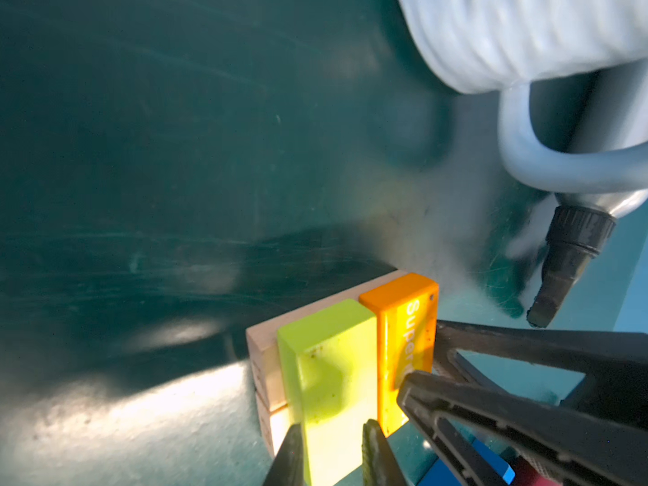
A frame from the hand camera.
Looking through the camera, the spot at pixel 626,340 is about 0.123 meters away.
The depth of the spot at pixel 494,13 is 0.084 meters.
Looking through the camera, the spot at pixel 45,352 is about 0.075 meters away.
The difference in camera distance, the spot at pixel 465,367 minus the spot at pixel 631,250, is -0.227 meters.
